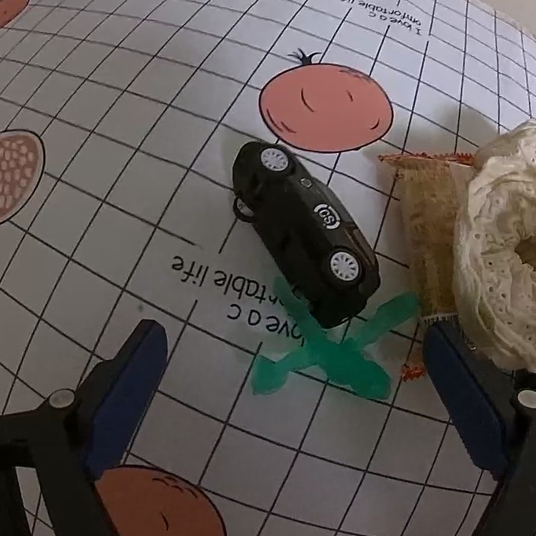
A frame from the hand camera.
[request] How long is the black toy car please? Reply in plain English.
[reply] Along its longest axis, the black toy car measures 7.3 centimetres.
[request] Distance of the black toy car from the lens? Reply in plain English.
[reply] The black toy car sits 12.1 centimetres from the camera.
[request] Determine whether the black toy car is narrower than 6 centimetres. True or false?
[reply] true
